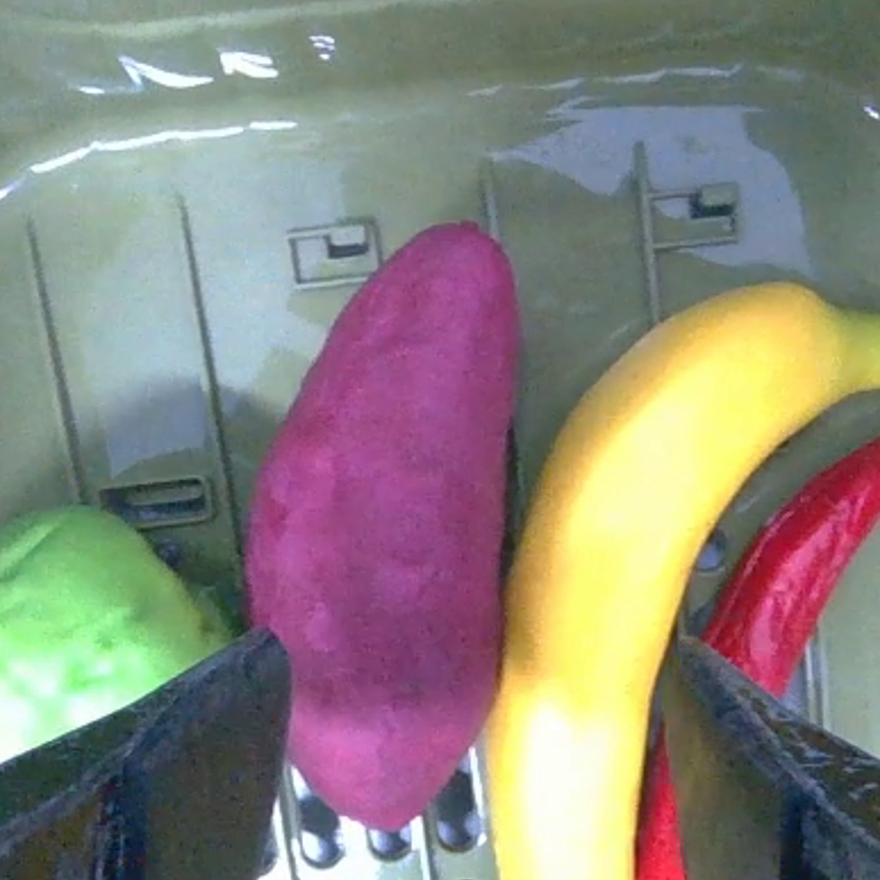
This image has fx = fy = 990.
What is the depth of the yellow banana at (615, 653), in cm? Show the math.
Actual size ≈ 12.7 cm
Edge pixels: (495, 861), (820, 301)
Apparent size = √((820 - 495)² + (861 - 301)²) = 647 px
Distance = focal length × actual size / apparent size = 990 × 12.7 / 647 = 19.4 cm
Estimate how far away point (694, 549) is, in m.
0.185
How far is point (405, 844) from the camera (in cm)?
23.0
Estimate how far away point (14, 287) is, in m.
0.203
